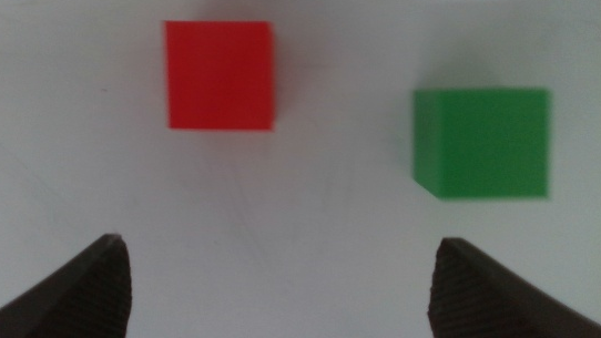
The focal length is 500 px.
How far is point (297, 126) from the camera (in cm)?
28.2
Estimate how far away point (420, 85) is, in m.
0.276
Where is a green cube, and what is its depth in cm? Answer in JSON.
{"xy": [481, 141], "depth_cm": 22.7}
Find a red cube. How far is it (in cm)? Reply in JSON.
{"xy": [220, 74], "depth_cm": 22.6}
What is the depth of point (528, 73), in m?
0.272
